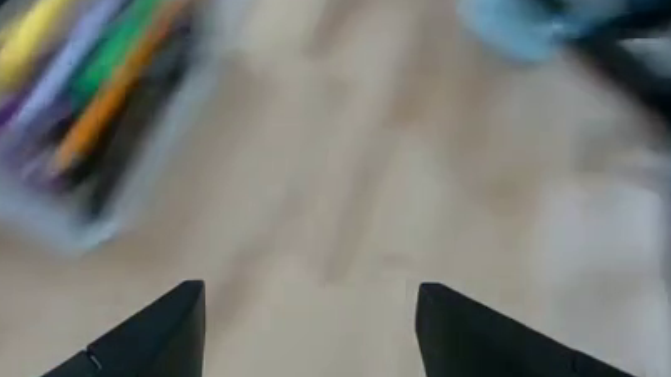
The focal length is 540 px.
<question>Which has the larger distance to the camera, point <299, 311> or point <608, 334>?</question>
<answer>I think point <608, 334>.</answer>
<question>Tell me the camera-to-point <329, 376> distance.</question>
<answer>Depth: 12.3 in.</answer>
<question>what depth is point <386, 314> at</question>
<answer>13.9 in.</answer>
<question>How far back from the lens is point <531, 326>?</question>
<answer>16.8 in.</answer>
